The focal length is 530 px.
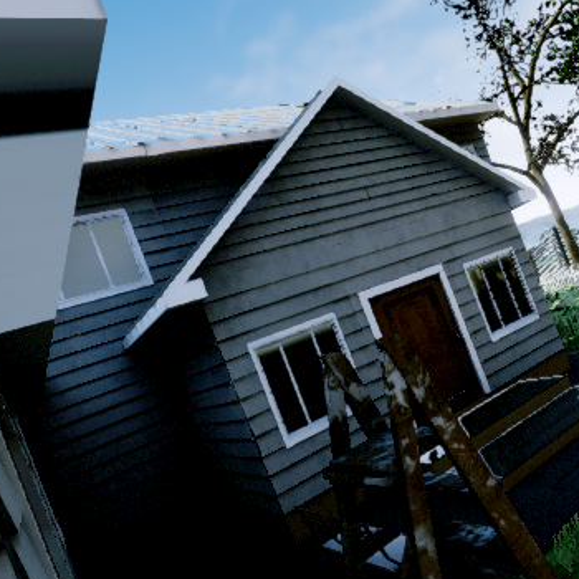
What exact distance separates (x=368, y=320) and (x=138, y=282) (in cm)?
418

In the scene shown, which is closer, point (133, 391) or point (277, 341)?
point (277, 341)

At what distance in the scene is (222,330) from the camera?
6.70m

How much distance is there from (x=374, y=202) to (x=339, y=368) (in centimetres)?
598

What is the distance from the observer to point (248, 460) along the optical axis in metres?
6.95

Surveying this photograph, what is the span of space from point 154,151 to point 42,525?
287 inches

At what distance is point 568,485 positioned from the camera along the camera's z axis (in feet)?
16.0

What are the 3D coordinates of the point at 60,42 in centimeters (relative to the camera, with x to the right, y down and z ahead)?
(-48, -53, 126)

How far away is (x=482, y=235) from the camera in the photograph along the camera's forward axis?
29.2ft

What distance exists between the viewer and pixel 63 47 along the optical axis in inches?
50.5

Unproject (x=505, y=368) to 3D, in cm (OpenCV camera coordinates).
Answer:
(365, 133, 840)

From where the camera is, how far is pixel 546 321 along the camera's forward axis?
29.7 ft

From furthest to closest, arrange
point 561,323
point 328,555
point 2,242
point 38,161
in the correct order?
point 561,323
point 328,555
point 2,242
point 38,161

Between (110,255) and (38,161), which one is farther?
(110,255)

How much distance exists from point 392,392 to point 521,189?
27.9 ft

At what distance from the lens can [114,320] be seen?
9198 mm

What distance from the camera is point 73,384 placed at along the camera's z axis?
344 inches

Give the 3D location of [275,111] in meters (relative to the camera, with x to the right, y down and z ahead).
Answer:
(-0.27, -4.87, 15.08)

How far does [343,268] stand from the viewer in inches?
300

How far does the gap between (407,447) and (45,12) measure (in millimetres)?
1688

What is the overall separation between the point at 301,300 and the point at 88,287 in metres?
3.93

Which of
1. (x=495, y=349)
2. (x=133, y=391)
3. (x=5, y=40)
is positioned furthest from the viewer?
(x=133, y=391)

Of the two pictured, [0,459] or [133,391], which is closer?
[0,459]
